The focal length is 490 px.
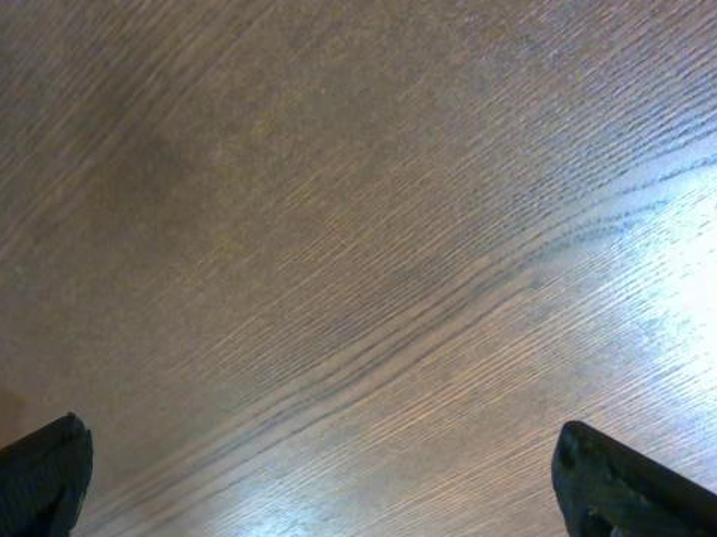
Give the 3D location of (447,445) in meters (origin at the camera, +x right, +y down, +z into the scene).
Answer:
(0.046, 0.094, 0.261)

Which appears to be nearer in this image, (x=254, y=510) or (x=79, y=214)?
(x=79, y=214)

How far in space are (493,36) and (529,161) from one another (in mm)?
54

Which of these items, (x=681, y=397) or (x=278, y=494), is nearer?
(x=681, y=397)

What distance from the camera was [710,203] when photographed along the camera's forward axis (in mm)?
217

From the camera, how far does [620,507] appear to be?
0.257ft

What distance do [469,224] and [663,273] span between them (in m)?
0.089

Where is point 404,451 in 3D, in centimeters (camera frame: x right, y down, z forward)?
(2.4, 9.9, 26.4)

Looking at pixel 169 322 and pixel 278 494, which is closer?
pixel 169 322

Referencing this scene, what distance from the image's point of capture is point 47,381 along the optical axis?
0.871 feet

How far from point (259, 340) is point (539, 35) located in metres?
0.188

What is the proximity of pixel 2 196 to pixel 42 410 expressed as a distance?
128 mm

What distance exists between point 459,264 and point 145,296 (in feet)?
0.522

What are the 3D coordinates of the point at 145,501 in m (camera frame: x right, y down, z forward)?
(-0.131, 0.144, 0.287)

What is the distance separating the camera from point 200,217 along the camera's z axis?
0.757ft

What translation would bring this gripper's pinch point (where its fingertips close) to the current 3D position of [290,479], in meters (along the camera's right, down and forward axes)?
(-0.031, 0.086, 0.180)

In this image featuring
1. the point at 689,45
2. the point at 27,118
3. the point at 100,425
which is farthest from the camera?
the point at 100,425

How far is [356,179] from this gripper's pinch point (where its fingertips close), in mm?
148

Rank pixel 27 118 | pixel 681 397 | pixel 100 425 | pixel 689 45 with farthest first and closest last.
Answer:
pixel 100 425 → pixel 681 397 → pixel 27 118 → pixel 689 45

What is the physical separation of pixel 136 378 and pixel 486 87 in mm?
230

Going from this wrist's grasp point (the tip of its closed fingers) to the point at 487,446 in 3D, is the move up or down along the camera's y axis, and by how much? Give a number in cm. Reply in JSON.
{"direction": "down", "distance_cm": 5.9}

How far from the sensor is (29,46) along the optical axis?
0.692 ft

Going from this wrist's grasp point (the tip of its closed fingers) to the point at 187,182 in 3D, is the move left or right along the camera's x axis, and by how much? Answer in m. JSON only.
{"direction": "left", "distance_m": 0.074}

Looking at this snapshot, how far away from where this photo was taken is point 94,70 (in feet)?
0.697

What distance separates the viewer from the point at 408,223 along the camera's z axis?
0.742 ft

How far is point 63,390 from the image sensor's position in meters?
0.266

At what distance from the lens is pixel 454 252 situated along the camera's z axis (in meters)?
0.229
